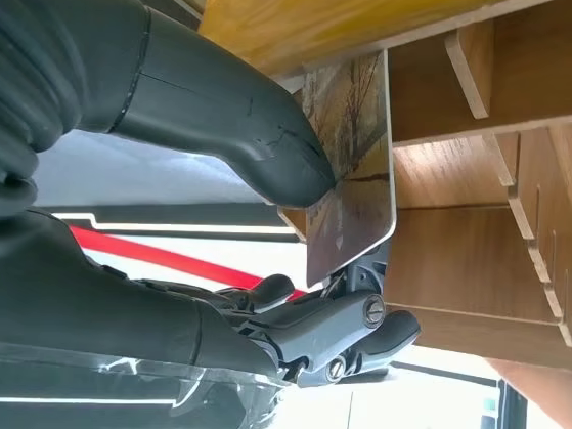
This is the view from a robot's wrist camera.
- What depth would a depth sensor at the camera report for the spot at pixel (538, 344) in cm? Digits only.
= 20.5
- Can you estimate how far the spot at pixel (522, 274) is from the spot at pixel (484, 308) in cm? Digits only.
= 2.4
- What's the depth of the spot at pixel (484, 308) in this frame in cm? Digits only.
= 20.3
